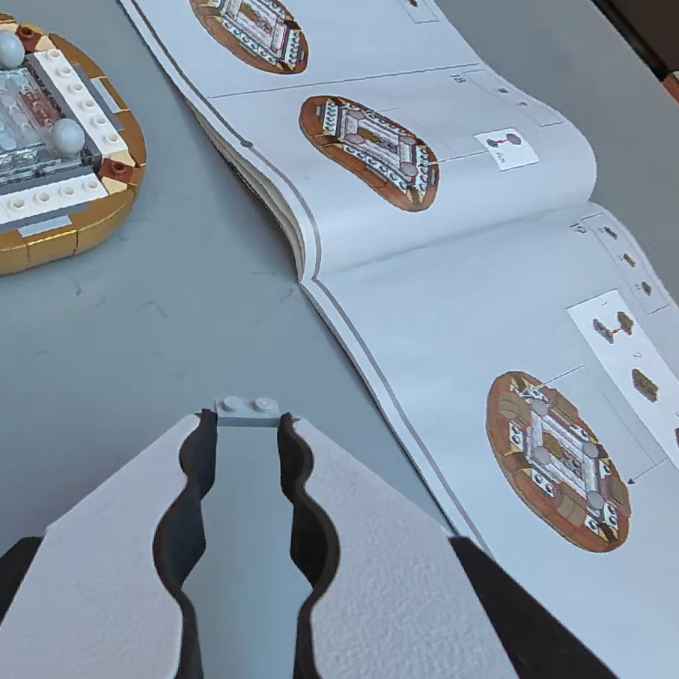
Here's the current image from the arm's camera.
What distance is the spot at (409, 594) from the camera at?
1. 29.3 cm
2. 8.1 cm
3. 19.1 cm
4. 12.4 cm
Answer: 2
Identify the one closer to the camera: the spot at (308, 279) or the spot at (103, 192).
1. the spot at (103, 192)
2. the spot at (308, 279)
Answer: 1
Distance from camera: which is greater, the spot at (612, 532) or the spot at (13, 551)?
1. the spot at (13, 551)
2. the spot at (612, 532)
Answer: 2
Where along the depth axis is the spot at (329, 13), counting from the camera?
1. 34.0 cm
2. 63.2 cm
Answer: 1
